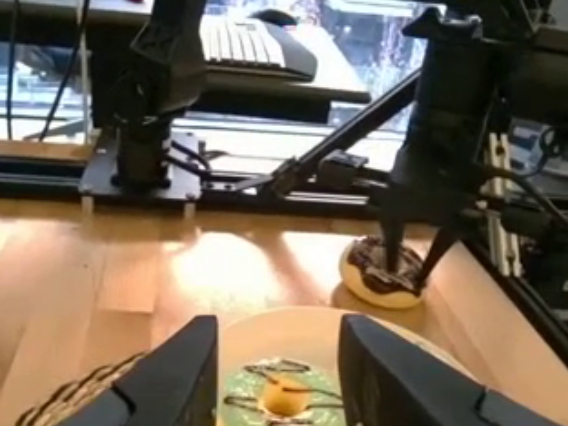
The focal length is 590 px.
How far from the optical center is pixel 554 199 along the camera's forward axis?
75.6 cm

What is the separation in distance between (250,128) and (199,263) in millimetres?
434

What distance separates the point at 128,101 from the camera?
58.4 centimetres

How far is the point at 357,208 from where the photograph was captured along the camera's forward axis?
672 millimetres

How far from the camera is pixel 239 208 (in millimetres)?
649

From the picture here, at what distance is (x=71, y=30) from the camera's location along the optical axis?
2.783 ft

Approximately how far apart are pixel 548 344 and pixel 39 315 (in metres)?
0.422

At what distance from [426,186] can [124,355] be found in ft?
0.833

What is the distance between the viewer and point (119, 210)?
61.0 centimetres

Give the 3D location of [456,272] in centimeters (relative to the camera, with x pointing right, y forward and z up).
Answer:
(17.0, 60.4, -6.0)

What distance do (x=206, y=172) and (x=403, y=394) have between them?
0.595 meters

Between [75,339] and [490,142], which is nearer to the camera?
[75,339]

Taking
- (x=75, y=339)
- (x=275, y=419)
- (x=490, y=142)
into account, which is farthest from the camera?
(x=490, y=142)

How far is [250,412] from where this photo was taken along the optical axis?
0.330m

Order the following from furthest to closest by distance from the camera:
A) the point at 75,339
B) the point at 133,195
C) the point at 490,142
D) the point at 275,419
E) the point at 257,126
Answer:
the point at 257,126 → the point at 133,195 → the point at 490,142 → the point at 75,339 → the point at 275,419

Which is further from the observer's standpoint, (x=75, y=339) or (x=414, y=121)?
(x=414, y=121)

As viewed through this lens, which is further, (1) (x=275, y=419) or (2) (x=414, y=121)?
(2) (x=414, y=121)

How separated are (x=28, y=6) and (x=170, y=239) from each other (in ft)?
1.571

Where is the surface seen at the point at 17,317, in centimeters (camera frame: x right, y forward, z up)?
(-20.3, 42.6, -7.9)

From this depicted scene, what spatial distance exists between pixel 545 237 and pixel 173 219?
0.429m

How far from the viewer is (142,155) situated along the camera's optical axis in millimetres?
609

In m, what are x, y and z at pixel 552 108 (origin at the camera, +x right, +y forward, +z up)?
(0.185, 0.432, 0.072)

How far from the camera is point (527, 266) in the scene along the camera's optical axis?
724mm
